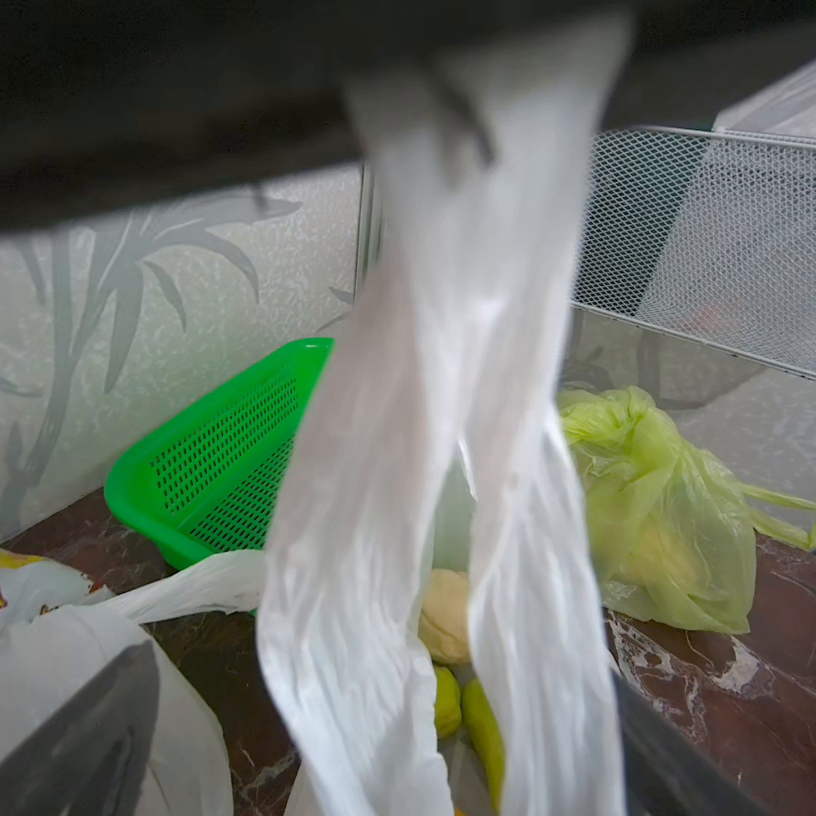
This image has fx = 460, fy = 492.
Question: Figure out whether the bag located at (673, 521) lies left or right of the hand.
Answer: right

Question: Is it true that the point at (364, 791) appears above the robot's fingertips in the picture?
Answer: no

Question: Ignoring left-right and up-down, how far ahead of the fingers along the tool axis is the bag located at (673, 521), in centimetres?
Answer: 26.0

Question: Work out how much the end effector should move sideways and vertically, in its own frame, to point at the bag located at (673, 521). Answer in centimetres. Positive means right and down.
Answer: [28.6, 18.2]

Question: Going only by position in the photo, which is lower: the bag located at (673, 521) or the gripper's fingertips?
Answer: the gripper's fingertips

